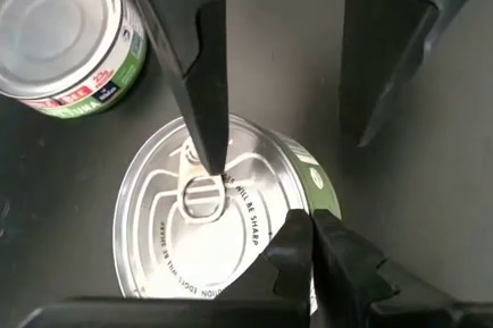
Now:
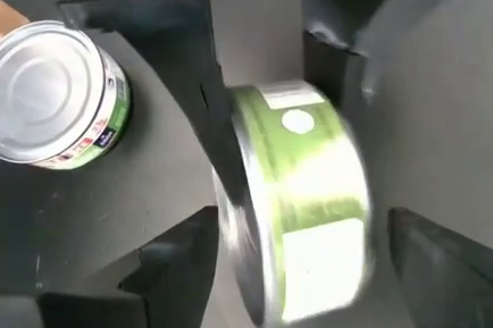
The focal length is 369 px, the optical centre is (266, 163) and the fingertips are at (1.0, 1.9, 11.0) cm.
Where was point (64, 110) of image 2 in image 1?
[69, 52]
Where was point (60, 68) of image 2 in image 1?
[78, 8]
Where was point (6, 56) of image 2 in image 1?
out of view
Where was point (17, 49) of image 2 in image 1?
out of view
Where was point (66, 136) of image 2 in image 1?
[64, 80]
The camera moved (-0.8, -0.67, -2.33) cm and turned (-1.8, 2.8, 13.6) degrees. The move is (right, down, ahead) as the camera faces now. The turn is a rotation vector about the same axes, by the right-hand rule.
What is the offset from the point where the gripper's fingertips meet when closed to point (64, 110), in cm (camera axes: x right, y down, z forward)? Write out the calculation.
Match in image 1: (69, 52)
Lens distortion: small
With the camera's turn undone = (69, 52) rotated by (1.8, -2.8, -13.6) degrees = (21, 90)
Disparity in x = 21 - 64 = -43 px
Pixels from centre = 21 - 266 = -245 px
Depth = (focal length · move right - pixels from centre · move ahead) / disparity = (369 · (-0.8) - (-245) · (-2.33)) / (-43) = (-295.2 - 570.85) / (-43) = -866.05 / (-43) = 20.1 cm
Right of the camera = (x - centre x) · depth / focal length = (64 - 266) · 20.1 / 369 = -11.0 cm
Down from the camera = (y - centre y) · depth / focal length = (110 - 163) · 20.1 / 369 = -2.9 cm
Offset = (right, down, depth) - fingertips = (-11.0, -2.9, 20.1) - (1.0, 1.9, 11.0) = (-12.0, -4.8, 9.1) cm
Would closing now pinch that exact spot? no
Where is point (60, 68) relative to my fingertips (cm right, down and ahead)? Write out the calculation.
Match in image 1: (78, 8)
Lens distortion: small
With the camera's turn undone = (78, 8) rotated by (1.8, -2.8, -13.6) degrees = (18, 43)
Disparity in x = 18 - 60 = -42 px
Pixels from centre = 18 - 266 = -248 px
Depth = (focal length · move right - pixels from centre · move ahead) / disparity = (369 · (-0.8) - (-248) · (-2.33)) / (-42) = (-295.2 - 577.84) / (-42) = -873.04 / (-42) = 20.8 cm
Right of the camera = (x - centre x) · depth / focal length = (60 - 266) · 20.8 / 369 = -11.6 cm
Down from the camera = (y - centre y) · depth / focal length = (68 - 163) · 20.8 / 369 = -5.4 cm
Offset = (right, down, depth) - fingertips = (-11.6, -5.4, 20.8) - (1.0, 1.9, 11.0) = (-12.6, -7.3, 9.8) cm
Would closing now pinch that exact spot? no
